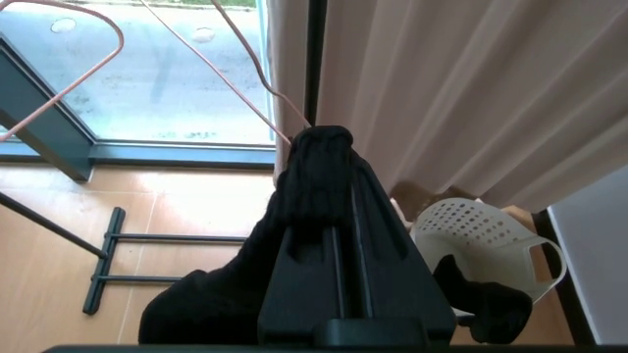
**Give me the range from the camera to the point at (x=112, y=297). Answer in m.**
1.166

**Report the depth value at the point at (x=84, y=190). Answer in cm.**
135.8

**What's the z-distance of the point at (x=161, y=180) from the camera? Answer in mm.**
1412

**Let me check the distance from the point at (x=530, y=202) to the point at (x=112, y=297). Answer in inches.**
65.6

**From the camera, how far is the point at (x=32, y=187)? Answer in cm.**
135.0

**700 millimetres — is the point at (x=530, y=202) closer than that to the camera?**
no

